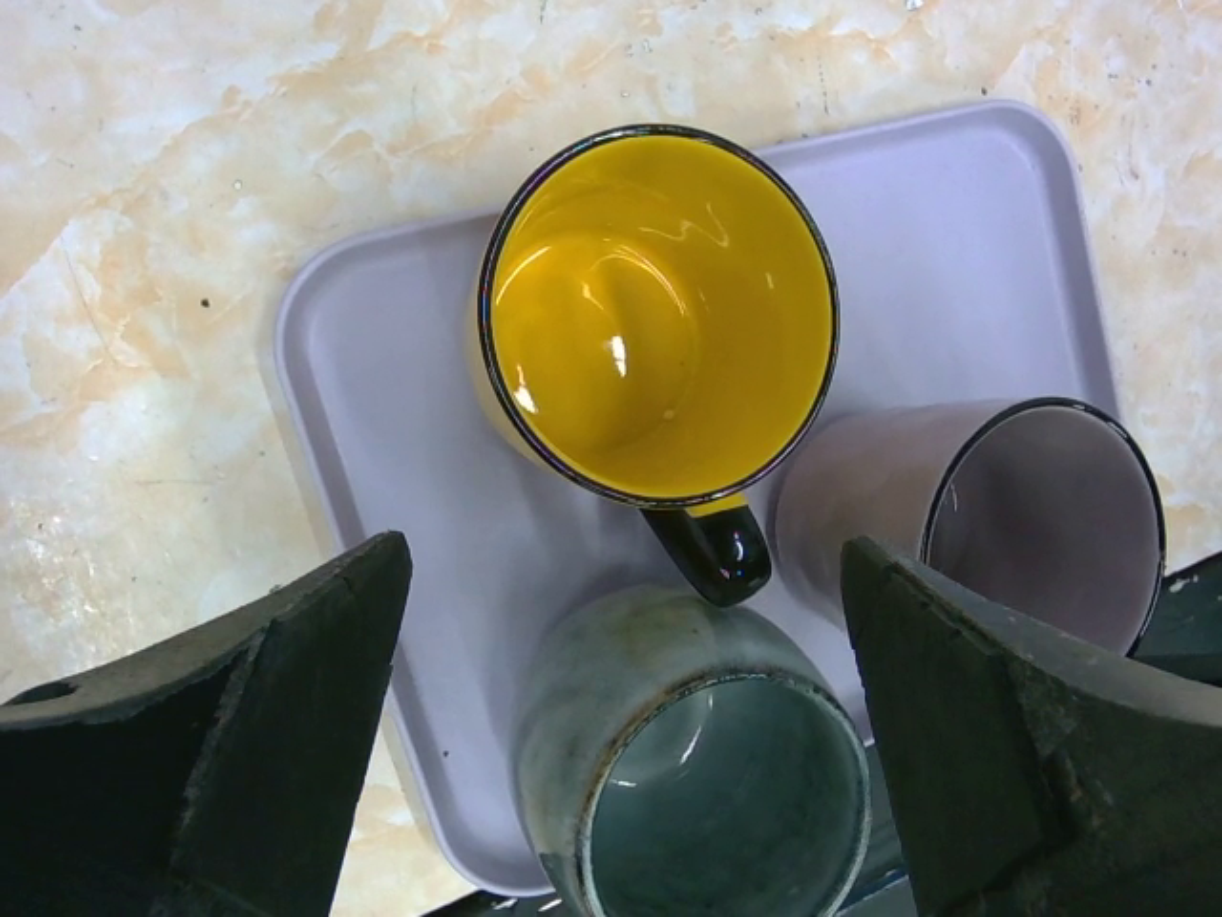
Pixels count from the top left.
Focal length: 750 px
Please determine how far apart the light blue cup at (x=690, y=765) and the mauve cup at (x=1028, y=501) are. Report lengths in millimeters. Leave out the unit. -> 144
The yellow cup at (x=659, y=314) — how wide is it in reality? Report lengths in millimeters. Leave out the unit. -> 85
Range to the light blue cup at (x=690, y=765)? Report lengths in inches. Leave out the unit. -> 10.0
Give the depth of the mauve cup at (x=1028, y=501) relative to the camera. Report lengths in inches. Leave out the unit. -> 9.7
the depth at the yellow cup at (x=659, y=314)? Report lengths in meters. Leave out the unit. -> 0.251
